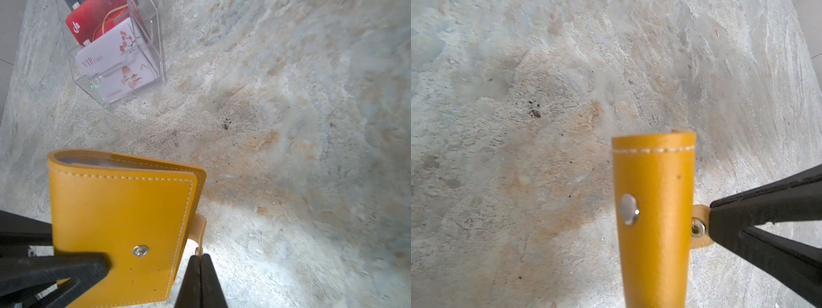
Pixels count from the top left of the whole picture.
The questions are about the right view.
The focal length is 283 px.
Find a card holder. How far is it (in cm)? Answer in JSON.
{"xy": [653, 233], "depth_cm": 6.4}
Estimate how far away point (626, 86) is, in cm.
23.6
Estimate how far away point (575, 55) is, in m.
0.21
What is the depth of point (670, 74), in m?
0.28
